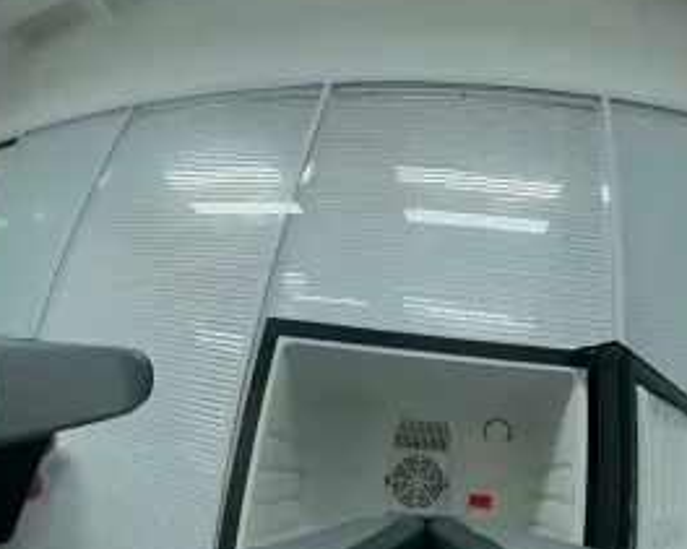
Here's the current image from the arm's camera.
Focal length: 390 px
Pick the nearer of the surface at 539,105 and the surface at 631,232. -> The surface at 631,232
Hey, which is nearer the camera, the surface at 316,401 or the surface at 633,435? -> The surface at 633,435
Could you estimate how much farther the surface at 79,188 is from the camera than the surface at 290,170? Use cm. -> 38.5 cm
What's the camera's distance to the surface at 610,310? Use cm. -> 94.6 cm
